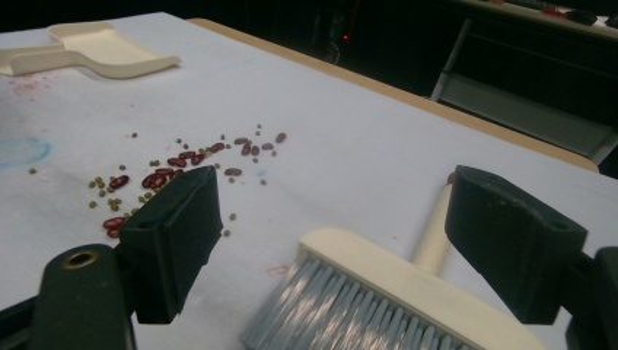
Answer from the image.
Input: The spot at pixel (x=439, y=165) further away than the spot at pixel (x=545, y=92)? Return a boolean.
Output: False
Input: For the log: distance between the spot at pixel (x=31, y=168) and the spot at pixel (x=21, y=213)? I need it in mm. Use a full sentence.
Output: The estimated distance from the spot at pixel (x=21, y=213) to the spot at pixel (x=31, y=168) is 53 mm.
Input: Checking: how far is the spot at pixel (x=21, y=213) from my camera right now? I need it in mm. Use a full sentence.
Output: The camera's distance to the spot at pixel (x=21, y=213) comes out to 221 mm.
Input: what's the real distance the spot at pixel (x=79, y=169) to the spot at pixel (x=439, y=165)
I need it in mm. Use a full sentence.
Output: The spot at pixel (x=439, y=165) lies at a distance from the spot at pixel (x=79, y=169) of about 347 mm.
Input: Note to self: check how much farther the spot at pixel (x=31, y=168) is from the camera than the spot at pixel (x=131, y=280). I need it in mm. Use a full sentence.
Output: The front-to-back separation from the spot at pixel (x=131, y=280) back to the spot at pixel (x=31, y=168) is 191 mm.
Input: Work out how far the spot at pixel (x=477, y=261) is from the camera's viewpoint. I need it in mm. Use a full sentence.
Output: The spot at pixel (x=477, y=261) is at a depth of 87 mm.
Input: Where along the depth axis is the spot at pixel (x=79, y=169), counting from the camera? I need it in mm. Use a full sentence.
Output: The camera's distance to the spot at pixel (x=79, y=169) comes out to 263 mm.
